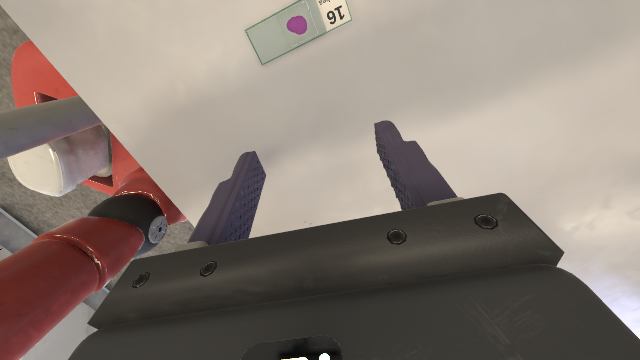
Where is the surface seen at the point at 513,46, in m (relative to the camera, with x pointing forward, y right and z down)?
(0.180, 0.145, -0.100)

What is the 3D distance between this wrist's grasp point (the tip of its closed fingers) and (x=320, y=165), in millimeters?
84

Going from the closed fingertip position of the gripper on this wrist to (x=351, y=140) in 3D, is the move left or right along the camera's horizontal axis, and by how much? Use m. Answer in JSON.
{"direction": "right", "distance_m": 0.031}

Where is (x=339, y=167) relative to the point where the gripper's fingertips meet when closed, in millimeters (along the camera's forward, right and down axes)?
(84, 21, 6)

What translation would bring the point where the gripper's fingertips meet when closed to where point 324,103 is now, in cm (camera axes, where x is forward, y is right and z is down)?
(5.4, 0.6, -4.7)

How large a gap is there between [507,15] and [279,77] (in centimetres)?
17.2

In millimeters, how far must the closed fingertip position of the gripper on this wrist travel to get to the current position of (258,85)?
92

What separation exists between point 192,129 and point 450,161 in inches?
9.61

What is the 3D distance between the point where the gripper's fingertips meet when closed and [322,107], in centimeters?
7.1

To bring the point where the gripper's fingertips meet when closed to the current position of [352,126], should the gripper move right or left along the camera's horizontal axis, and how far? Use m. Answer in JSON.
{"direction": "right", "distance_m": 0.031}

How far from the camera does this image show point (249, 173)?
13.3 cm

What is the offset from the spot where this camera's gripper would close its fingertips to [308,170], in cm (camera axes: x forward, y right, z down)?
(8.7, -0.9, 0.9)

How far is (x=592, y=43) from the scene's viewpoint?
177 millimetres

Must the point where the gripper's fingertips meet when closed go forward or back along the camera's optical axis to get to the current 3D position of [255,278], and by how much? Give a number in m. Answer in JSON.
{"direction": "back", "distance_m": 0.093}

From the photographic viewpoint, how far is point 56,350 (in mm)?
1231

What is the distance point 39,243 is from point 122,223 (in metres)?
0.088

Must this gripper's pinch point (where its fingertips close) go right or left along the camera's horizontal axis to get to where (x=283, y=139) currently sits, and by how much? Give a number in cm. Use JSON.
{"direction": "left", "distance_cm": 3.2}

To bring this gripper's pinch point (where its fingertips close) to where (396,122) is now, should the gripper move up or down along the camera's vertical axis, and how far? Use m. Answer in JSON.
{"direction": "up", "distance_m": 0.032}

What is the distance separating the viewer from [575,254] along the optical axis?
0.281 m

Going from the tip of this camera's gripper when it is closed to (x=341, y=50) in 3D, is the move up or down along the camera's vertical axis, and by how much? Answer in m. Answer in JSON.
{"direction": "up", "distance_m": 0.082}
